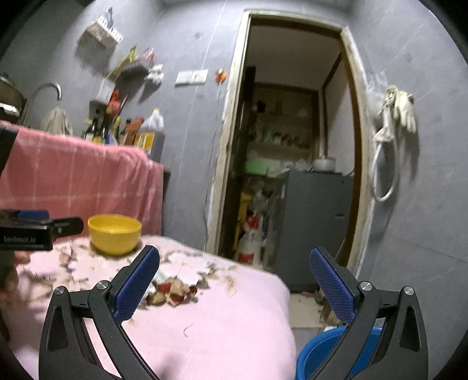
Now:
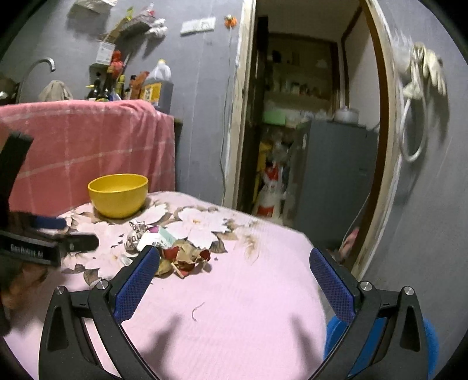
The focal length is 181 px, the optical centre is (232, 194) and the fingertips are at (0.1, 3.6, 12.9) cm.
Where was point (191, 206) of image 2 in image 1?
[178, 251]
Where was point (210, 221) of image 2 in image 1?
[195, 264]
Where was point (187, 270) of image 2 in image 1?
[178, 300]
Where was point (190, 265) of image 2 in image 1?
[180, 297]
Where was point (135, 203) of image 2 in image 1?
[129, 244]
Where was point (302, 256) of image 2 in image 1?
[273, 292]
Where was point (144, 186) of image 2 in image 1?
[138, 230]
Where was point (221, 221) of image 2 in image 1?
[205, 264]
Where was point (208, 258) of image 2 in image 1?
[195, 292]
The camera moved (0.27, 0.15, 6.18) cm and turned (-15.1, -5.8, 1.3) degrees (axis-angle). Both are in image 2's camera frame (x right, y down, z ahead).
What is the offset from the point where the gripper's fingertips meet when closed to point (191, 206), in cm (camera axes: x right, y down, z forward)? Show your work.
In image 1: (178, 251)
Lens distortion: small
Without the rotation = (178, 251) rotated by (15.1, 5.8, -1.3) degrees = (200, 202)
Parallax in x = 200 - 191 = 9 px, too small to triangulate
Estimated depth ≈ 34.3 cm
Right of the camera = (x - centre x) × depth / focal length = (191 - 232) × 34.3 / 181 = -7.8 cm
Down from the camera = (y - centre y) × depth / focal length = (206 - 194) × 34.3 / 181 = 2.3 cm
Offset = (right, down, depth) - fingertips = (-7.8, 2.3, 34.3) - (0.1, 3.6, 12.9) = (-7.9, -1.3, 21.4) cm
Is that point where the fingertips would close? no
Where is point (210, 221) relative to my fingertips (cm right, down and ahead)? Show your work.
In image 1: (195, 264)
Lens distortion: small
Without the rotation = (195, 264) rotated by (15.1, 5.8, -1.3) degrees = (216, 213)
Parallax in y = 213 - 221 = -8 px, too small to triangulate
Estimated depth ≈ 29.5 cm
Right of the camera = (x - centre x) × depth / focal length = (210 - 232) × 29.5 / 181 = -3.6 cm
Down from the camera = (y - centre y) × depth / focal length = (221 - 194) × 29.5 / 181 = 4.4 cm
Offset = (right, down, depth) - fingertips = (-3.6, 4.4, 29.5) - (0.1, 3.6, 12.9) = (-3.7, 0.8, 16.6) cm
Is that point where the fingertips would close? no
